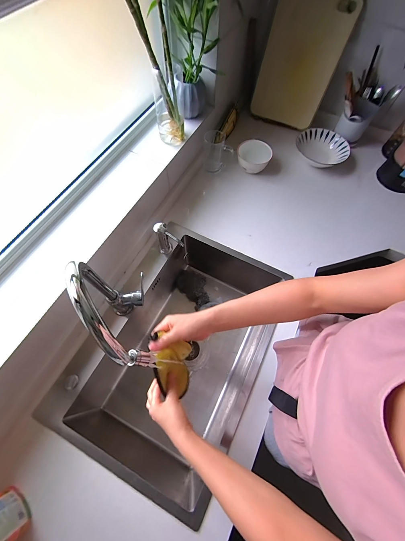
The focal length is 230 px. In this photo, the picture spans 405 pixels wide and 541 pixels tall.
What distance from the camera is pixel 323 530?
29.8cm

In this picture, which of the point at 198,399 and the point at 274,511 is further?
the point at 198,399

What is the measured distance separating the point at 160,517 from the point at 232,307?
46.9 cm

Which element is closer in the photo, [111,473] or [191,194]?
[111,473]

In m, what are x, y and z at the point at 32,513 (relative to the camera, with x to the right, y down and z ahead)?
(-0.364, 0.518, 0.497)

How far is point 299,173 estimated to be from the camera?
0.884 m

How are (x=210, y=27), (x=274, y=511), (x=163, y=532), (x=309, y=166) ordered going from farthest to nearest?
(x=309, y=166) > (x=210, y=27) > (x=163, y=532) > (x=274, y=511)

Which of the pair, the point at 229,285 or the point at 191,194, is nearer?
the point at 229,285

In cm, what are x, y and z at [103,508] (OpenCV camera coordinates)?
(-21.2, 51.0, 49.8)

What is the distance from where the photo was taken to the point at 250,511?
33.8 cm

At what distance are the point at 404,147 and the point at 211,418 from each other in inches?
42.50

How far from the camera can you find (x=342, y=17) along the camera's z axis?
29.14 inches

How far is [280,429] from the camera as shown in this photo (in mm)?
441

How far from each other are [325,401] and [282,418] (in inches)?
6.94

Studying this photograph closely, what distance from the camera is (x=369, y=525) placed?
0.195 meters

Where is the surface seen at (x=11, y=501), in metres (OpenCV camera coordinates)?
(-0.381, 0.459, 0.463)

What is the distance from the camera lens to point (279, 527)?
31.5 cm

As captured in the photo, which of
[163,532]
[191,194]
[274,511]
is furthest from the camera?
[191,194]

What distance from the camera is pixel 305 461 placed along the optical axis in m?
0.396

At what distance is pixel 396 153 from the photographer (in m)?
0.784

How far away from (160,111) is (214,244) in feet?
1.432

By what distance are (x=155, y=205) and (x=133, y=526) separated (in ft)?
2.587

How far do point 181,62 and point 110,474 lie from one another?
1.106 m
